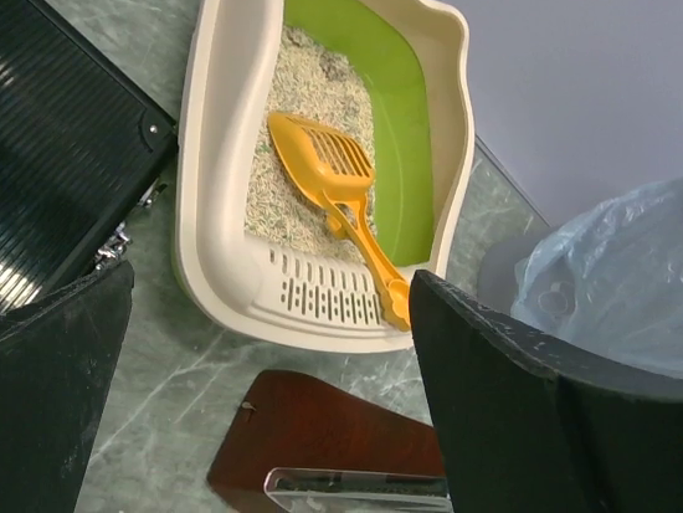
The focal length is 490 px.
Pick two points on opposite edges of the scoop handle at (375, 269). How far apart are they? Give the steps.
Physical span ≈ 13.6 cm
Opposite edges: (342, 201), (405, 330)
Span in the image = √((405 - 342)² + (330 - 201)²) = 144 px
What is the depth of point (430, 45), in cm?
51.1
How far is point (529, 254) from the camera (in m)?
0.577
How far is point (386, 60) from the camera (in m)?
0.554
